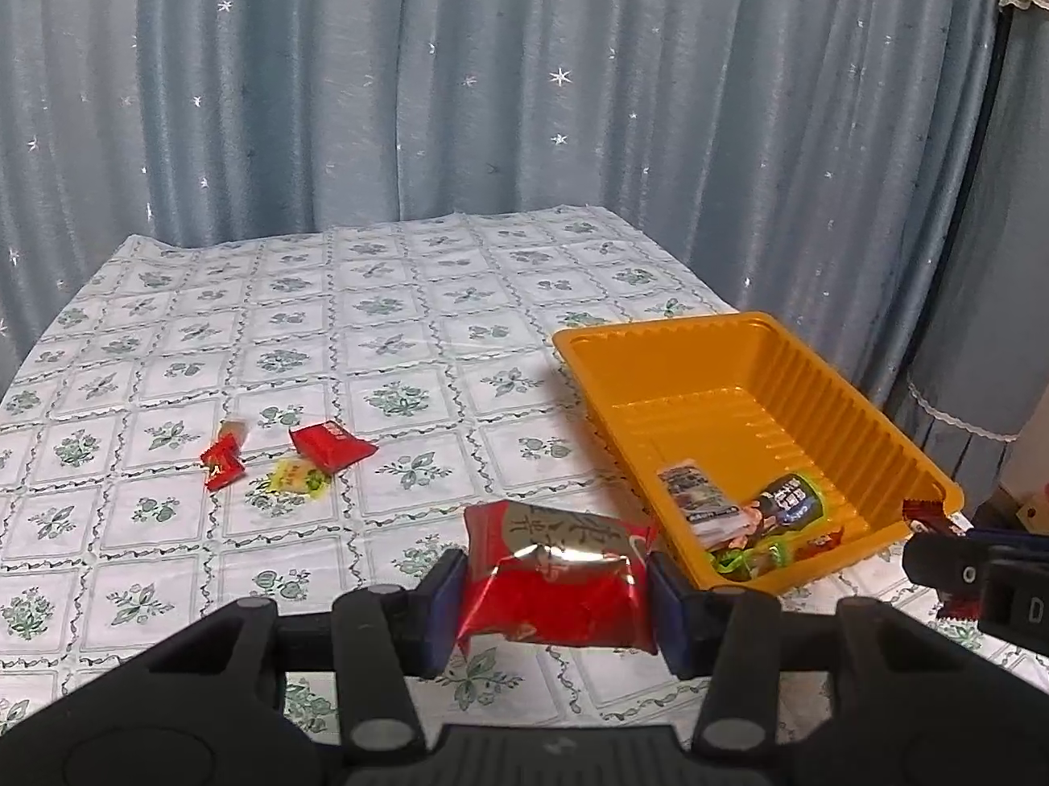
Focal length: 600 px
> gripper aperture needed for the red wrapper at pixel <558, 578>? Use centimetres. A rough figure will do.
4 centimetres
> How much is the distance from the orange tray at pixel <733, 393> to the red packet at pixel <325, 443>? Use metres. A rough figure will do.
0.36 metres
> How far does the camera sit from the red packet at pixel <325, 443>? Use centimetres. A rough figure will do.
41 centimetres
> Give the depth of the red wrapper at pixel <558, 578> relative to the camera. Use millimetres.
136 millimetres
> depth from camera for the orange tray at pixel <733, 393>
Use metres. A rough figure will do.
0.55 metres
